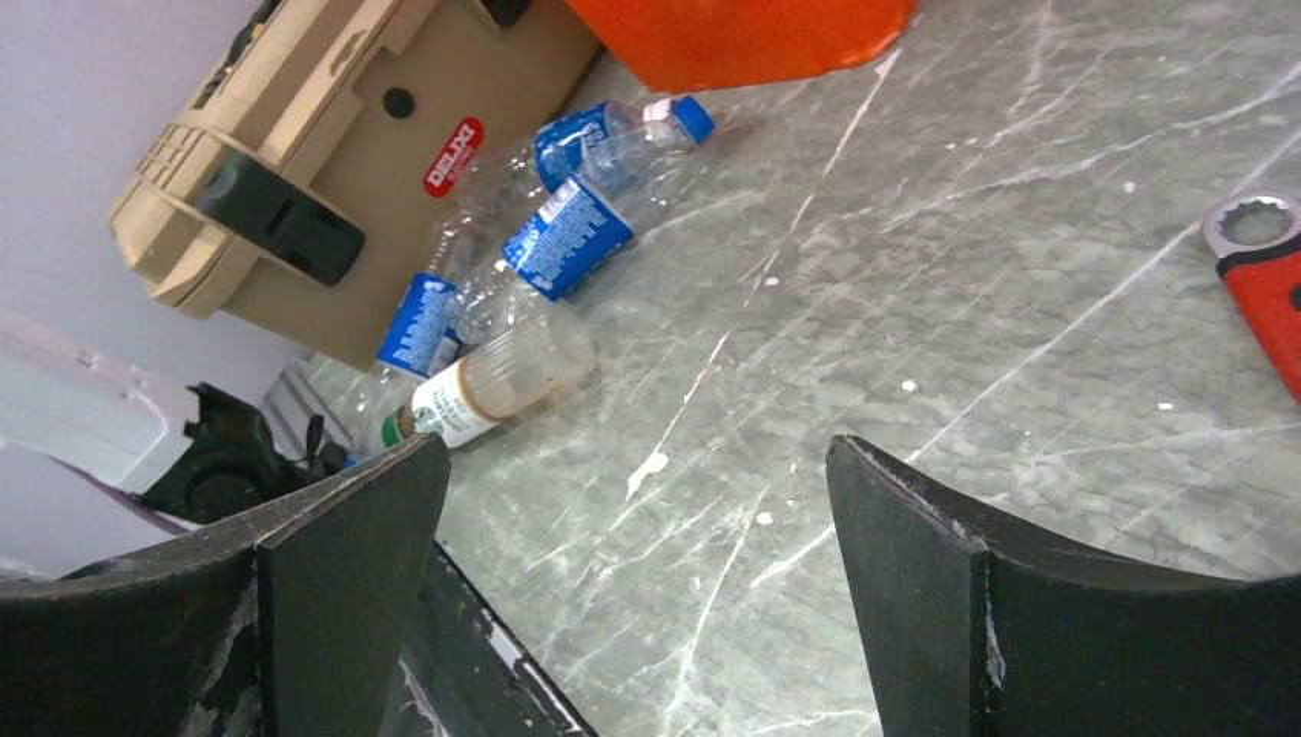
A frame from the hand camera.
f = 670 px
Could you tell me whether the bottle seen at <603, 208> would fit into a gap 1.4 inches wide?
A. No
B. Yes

A

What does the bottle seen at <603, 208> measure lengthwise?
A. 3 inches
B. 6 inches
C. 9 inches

C

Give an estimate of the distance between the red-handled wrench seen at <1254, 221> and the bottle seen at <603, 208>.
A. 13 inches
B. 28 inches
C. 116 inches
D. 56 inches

A

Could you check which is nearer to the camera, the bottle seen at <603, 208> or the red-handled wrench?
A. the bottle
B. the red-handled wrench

B

